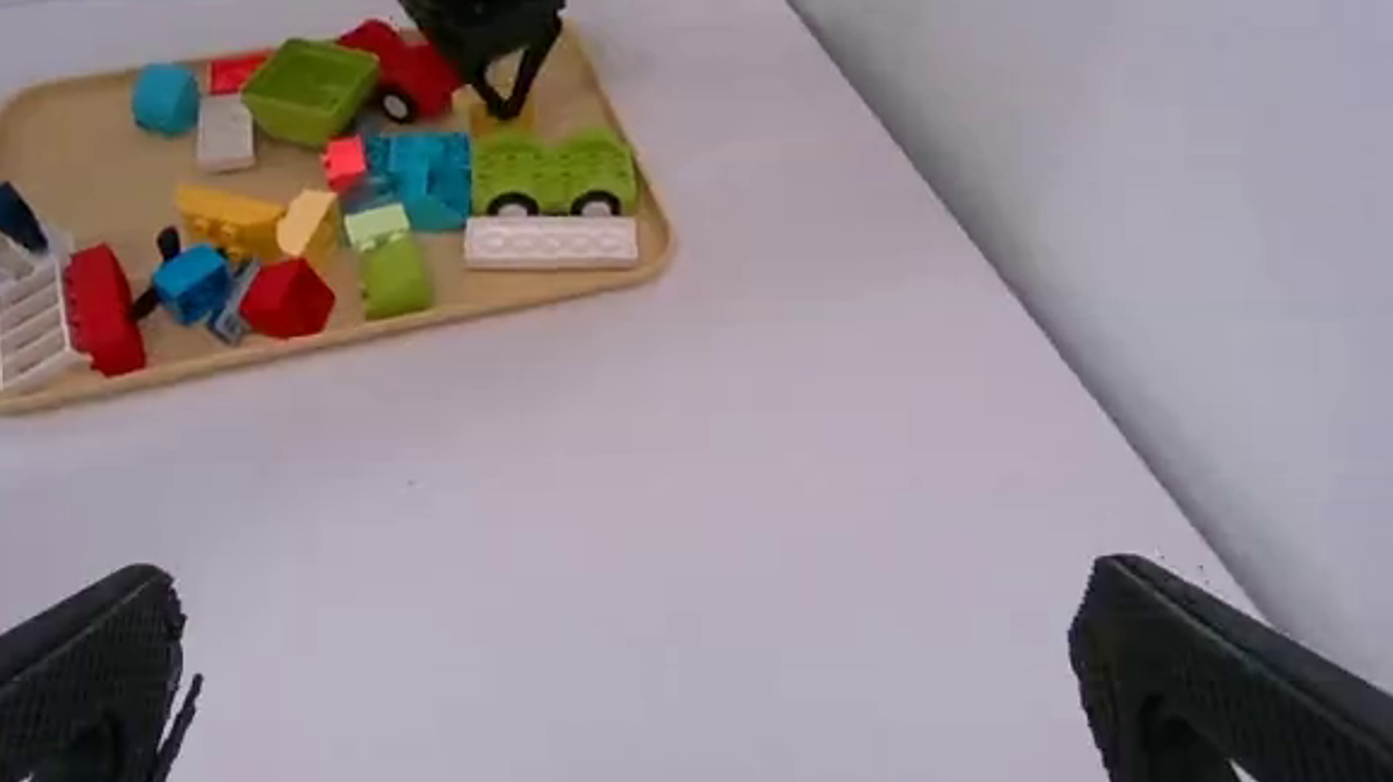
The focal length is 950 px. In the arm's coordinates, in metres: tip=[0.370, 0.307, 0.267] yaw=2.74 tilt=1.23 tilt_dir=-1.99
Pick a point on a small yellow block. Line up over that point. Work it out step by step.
Small yellow block: at (306, 227)
Going straight down, the gripper lands: below the picture
Gap right in the picture ≈ -0.160 m
Gap up in the picture ≈ 0.326 m
Picture right, in the arm's axes = (cos(yaw), sin(yaw)) = (cos(2.74), sin(2.74)) = (-0.920, 0.391)
Picture up, in the arm's axes = (-sin(yaw), cos(yaw)) = (-0.391, -0.920)
Move = gap right × picture right + gap up × picture up = -0.160 × (-0.920, 0.391) + 0.326 × (-0.391, -0.920) = (0.020, -0.362) m
Target = tip + move = (0.370, 0.307) + (0.020, -0.362) = (0.390, -0.055) m
Distance to move = √(0.020² + (-0.362)²) = 0.363 m
Lined up already (within 0.02 m)? 0.363 ≥ 0.02, so no
